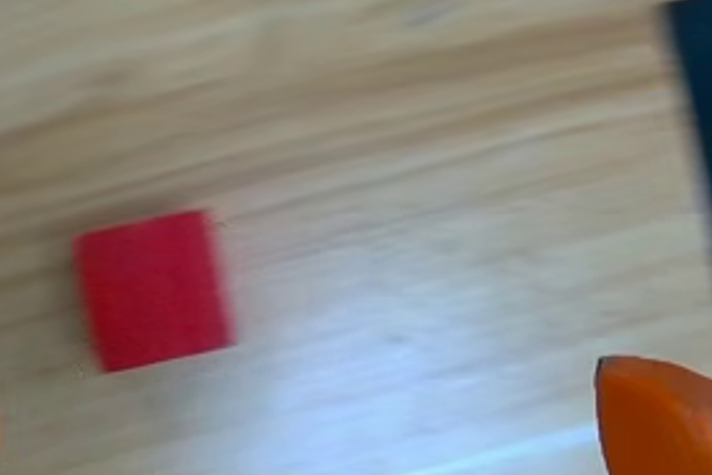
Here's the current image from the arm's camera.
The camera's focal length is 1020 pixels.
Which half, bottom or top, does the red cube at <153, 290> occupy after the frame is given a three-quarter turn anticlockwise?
Top.
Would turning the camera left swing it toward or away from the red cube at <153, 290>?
Toward.
